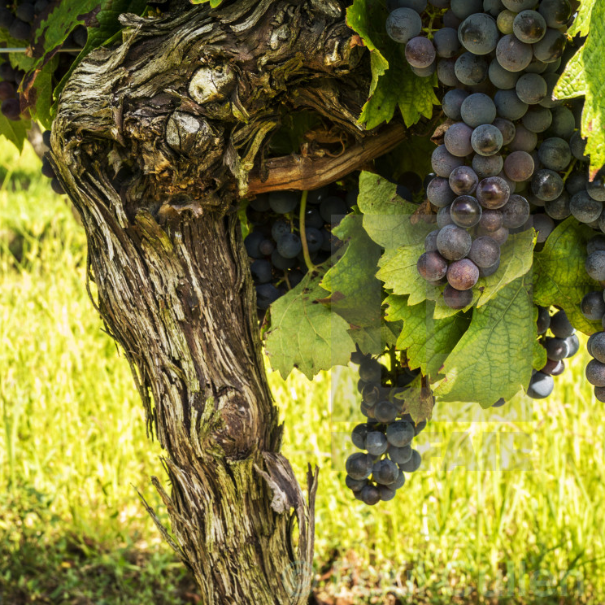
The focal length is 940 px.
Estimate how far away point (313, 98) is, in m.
0.51
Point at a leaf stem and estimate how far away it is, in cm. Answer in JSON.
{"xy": [303, 232], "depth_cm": 56.0}
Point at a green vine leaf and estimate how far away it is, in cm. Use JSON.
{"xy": [494, 350], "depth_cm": 47.7}
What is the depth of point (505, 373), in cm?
47.7
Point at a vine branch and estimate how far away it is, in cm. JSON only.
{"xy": [324, 166], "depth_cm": 53.1}
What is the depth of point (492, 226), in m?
0.43
